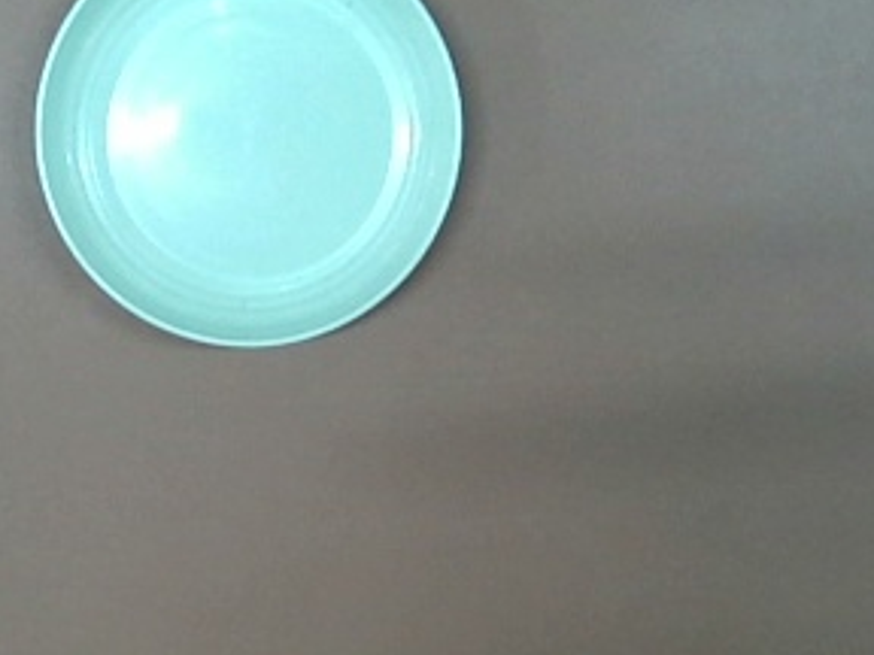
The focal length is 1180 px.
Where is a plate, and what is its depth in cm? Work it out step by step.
Position in the image: (250, 107)
Opposite edges: (37, 131), (459, 131)
Size in pixels = 459 − 37 = 422 px
Physical size ≈ 19.8 cm
Distance = focal length × physical size / size in pixels = 1180 × 19.8 / 422 = 55.4 cm
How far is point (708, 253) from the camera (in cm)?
57.9
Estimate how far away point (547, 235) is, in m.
0.578
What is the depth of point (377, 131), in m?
0.564
